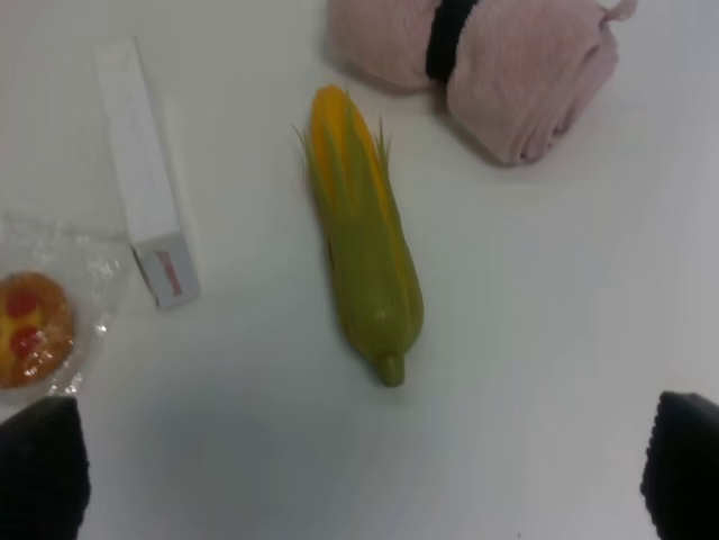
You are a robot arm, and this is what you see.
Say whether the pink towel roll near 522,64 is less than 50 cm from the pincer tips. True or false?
true
